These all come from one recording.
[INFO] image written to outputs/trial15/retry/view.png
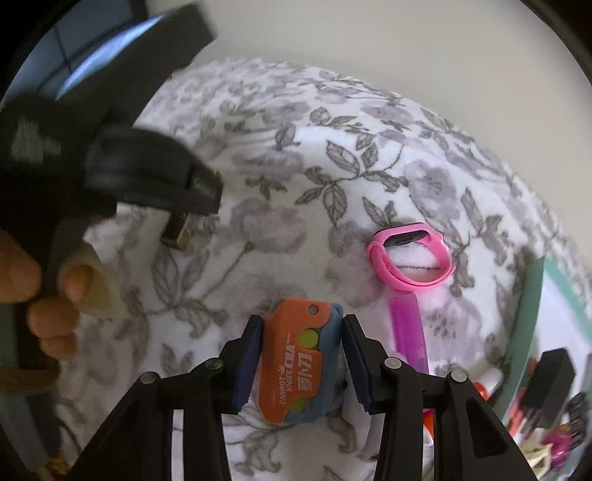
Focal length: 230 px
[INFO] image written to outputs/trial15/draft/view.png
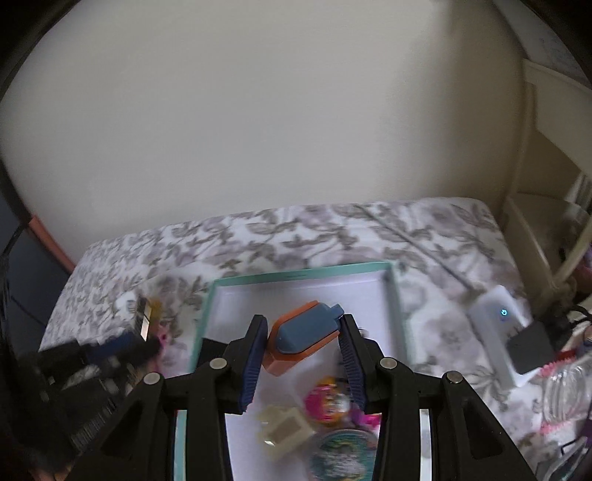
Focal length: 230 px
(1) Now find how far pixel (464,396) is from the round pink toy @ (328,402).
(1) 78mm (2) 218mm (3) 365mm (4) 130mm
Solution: 4
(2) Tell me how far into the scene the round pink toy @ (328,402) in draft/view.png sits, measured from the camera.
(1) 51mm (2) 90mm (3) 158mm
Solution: 3
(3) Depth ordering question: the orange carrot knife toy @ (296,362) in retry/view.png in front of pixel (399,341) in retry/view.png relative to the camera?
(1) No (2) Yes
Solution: 2
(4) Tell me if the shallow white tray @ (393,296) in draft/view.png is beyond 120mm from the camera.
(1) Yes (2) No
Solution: 1
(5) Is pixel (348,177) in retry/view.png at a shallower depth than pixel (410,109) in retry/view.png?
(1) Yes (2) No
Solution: 1
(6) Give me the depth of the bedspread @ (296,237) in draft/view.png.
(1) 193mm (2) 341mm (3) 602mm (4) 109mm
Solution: 2
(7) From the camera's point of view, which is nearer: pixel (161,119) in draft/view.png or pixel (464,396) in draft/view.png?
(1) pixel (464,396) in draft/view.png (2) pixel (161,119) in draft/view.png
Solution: 1
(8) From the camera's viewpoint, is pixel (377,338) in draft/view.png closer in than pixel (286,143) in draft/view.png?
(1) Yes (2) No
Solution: 1
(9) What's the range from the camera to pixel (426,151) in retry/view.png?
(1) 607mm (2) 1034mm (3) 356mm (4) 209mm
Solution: 4
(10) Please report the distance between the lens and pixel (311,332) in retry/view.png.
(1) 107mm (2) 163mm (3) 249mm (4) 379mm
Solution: 1
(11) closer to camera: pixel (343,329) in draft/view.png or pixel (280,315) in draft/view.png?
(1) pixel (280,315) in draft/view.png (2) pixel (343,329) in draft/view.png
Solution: 2
